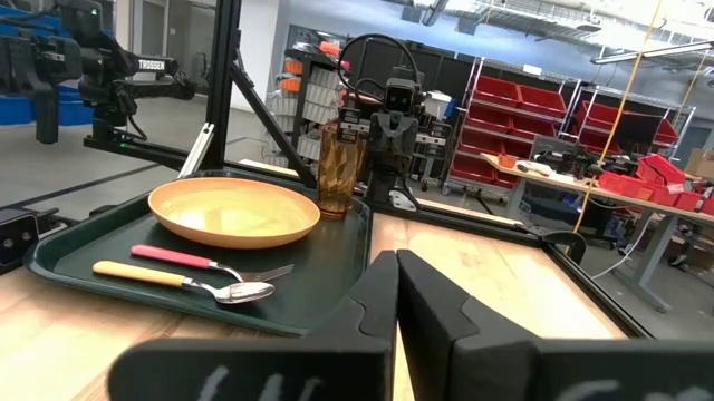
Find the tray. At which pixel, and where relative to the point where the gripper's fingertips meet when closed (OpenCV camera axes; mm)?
[67, 241], offset (-332, 25, 285)

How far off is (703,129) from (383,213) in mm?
5568

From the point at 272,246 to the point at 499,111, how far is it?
3.914 meters

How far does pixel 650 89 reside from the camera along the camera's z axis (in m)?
4.526

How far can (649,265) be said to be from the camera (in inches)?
106.46

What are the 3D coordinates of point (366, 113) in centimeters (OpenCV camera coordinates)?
(1.5, -15.4, 62.2)

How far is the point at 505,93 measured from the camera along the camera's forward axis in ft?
12.783

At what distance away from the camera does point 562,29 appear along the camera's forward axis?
14.921 feet

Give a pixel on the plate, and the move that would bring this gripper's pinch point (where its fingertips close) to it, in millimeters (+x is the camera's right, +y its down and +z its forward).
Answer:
(233, 212), offset (-215, -2, 482)

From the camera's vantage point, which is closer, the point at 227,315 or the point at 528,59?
the point at 227,315

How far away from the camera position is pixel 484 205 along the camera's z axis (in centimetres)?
365.6

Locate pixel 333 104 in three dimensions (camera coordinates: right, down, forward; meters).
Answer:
(-0.177, -0.700, 2.572)

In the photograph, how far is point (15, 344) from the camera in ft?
0.905

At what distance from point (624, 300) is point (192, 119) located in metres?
4.312

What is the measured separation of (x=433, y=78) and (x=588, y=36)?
2.143m

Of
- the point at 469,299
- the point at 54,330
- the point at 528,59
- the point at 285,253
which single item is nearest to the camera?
the point at 469,299

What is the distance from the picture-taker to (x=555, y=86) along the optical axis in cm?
397.1

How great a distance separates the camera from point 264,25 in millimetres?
4920

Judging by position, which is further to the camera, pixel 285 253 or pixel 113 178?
pixel 113 178
